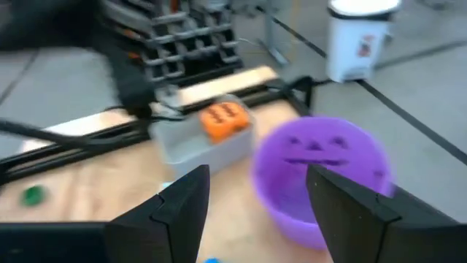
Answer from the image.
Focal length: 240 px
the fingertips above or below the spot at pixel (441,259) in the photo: Above.
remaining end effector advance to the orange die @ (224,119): 362 millimeters.
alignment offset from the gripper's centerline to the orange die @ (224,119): Left by 32 millimeters, then down by 87 millimeters.
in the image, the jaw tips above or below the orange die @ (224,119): Below.
